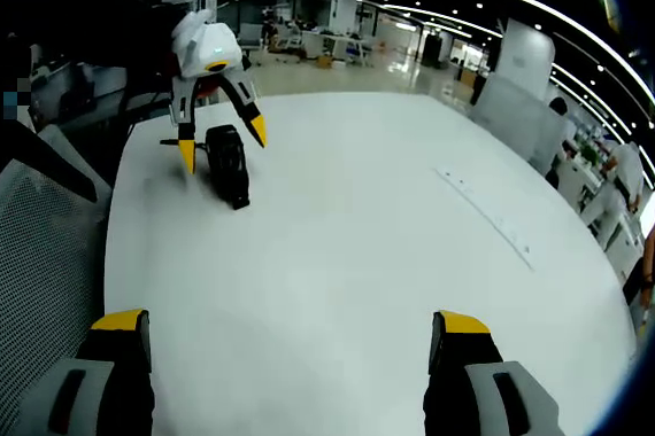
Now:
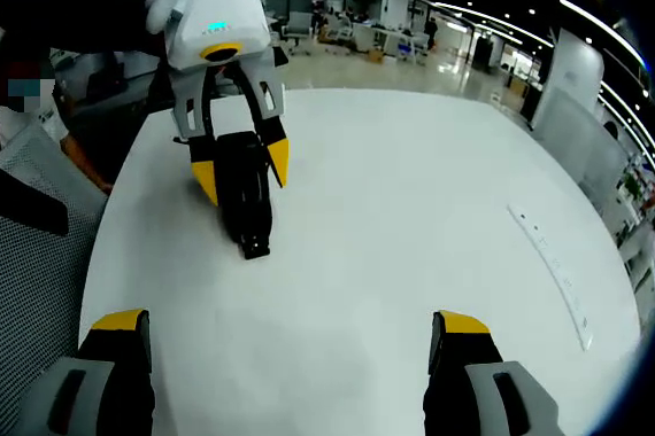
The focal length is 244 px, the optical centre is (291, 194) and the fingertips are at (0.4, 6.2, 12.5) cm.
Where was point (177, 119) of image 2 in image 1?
[173, 111]
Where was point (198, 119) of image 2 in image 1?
[187, 111]
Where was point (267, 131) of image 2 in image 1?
[247, 112]
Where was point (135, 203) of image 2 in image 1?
[137, 186]
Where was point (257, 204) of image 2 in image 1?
[239, 171]
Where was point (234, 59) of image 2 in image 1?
[223, 70]
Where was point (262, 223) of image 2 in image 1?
[243, 184]
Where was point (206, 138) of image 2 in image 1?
[190, 125]
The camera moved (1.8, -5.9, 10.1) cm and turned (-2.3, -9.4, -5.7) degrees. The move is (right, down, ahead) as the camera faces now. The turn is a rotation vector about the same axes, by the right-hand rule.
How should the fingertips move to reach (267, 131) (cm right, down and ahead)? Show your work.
Match in image 1: (247, 112)
Lens distortion: too large to triangulate
Depth by eye ≈ 21.3 cm
Right of the camera ≈ -2.2 cm
Down from the camera ≈ -5.7 cm
From the fingertips = (right, down, depth) - fingertips = (-2.2, -5.7, 21.3) - (0.4, 6.2, 12.5) = (-2.6, -11.9, 8.8) cm
Between the fingers? no
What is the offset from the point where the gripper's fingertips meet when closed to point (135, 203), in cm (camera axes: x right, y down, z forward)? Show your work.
Match in image 1: (137, 186)
Lens distortion: large, but it mostly cancels out here
With the camera's turn undone = (137, 186) rotated by (2.3, 9.4, 5.7) degrees = (190, 165)
Parallax in x = 190 - 135 = 55 px
Pixels from centre = 190 - 291 = -101 px
Depth = (focal length · move right - pixels from centre · move ahead) / parallax = (244 · 1.8 - (-101) · 10.1) / 55 = (439.2 - (-1020.1)) / 55 = 1459.3 / 55 = 26.5 cm
Right of the camera ≈ -20.0 cm
Down from the camera ≈ 1.1 cm
From the fingertips = (right, down, depth) - fingertips = (-20.0, 1.1, 26.5) - (0.4, 6.2, 12.5) = (-20.4, -5.1, 14.0) cm
Between the fingers? no
